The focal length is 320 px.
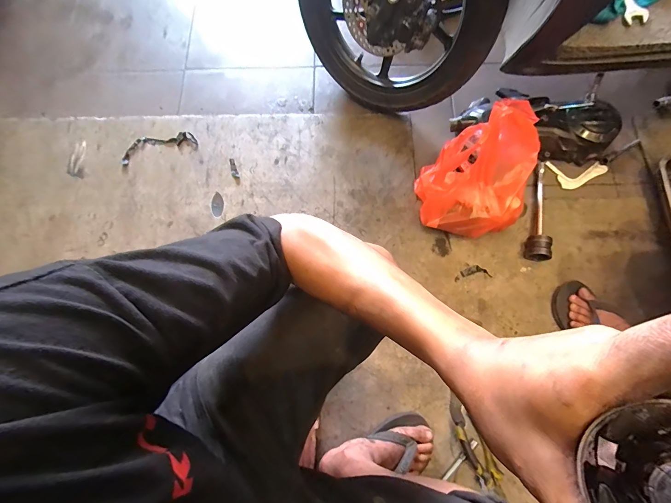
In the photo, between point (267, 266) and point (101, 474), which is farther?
point (267, 266)

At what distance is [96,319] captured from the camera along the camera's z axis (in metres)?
0.179

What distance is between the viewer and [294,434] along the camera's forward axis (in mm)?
393

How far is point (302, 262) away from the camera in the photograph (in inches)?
11.54

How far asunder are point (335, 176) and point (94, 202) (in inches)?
27.03

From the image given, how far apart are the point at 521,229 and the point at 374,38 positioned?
0.578 meters

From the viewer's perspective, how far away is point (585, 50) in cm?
62.9

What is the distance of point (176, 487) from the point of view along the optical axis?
205 mm

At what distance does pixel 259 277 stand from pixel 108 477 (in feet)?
0.511

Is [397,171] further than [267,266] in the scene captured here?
Yes

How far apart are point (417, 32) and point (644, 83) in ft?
2.839

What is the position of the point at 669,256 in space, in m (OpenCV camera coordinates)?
(0.812, 0.013, 0.771)

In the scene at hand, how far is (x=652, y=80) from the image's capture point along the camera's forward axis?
0.993 metres

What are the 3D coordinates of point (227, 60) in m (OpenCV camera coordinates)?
(-0.363, -0.639, 1.062)

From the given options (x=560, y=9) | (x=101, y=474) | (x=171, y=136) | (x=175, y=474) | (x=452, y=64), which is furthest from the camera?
(x=171, y=136)

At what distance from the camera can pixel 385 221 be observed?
0.824 meters

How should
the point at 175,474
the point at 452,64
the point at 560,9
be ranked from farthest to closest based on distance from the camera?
1. the point at 452,64
2. the point at 560,9
3. the point at 175,474

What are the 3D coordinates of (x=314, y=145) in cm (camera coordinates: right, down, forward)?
(-5.9, -29.2, 87.5)

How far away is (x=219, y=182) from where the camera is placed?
2.788ft

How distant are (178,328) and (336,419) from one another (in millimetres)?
601

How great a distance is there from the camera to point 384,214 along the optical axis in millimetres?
827

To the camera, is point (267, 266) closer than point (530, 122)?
Yes

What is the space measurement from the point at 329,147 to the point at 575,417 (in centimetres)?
83.9
